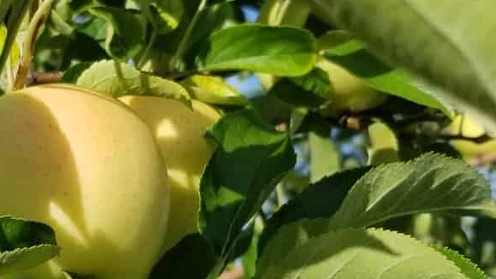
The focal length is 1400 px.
<question>is the ripe apple located at x=69, y=182 closer than 100 centimetres to the camera
A) Yes B) No</question>
<answer>A</answer>
<question>Does the gap between the lens and the green leaf located at x=358, y=268 exceed 84 centimetres?
A) No B) Yes</question>
<answer>A</answer>
<question>How far is the spot at x=244, y=137 from where the picture was taken?
A) 27.2 centimetres B) 13.8 centimetres C) 6.9 centimetres D) 54.0 centimetres</question>
<answer>D</answer>
<question>I want to know how far the spot at x=90, y=162 is from the camera.
A) 47.1 centimetres B) 77.6 centimetres</question>
<answer>A</answer>
